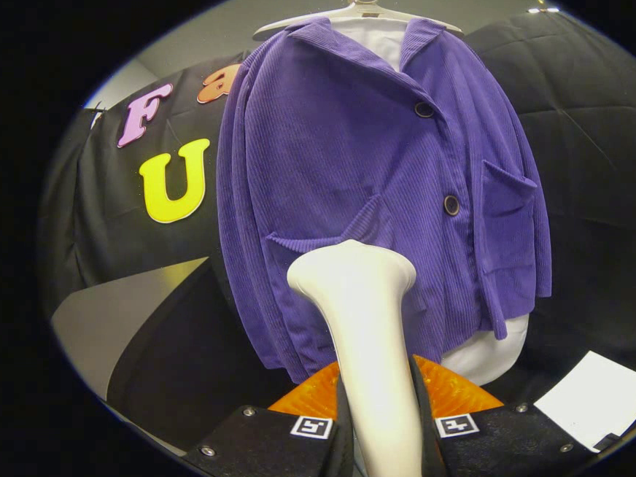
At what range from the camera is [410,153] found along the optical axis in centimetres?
22.4

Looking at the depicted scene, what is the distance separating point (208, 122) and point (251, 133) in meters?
0.771

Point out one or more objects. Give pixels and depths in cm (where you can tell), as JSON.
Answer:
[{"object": "grey panel", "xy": [106, 320]}, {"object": "white sheet", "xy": [594, 408]}, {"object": "white garment steamer", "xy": [365, 327]}, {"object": "pale hanger", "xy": [361, 6]}, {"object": "purple corduroy jacket", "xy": [361, 181], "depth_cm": 23.1}]

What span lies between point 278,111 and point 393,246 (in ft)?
0.660

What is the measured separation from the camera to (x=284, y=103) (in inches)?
8.47

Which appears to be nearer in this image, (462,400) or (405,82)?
(462,400)

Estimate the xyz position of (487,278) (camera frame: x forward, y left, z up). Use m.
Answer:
(0.211, -0.184, -0.049)

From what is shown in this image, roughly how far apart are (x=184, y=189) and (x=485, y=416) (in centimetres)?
96.1

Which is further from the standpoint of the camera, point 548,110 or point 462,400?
point 548,110

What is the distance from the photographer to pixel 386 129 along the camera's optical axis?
22.3cm

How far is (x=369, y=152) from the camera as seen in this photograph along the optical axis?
0.230m

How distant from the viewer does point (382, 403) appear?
0.265 feet

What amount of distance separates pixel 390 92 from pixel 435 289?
0.250 metres

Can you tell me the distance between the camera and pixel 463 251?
0.223 meters

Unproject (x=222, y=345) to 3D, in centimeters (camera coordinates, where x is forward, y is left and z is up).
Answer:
(25.3, 12.9, -14.3)

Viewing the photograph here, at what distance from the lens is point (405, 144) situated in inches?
8.78

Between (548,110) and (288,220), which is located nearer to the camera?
(288,220)

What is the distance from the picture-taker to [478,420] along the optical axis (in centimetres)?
4.2
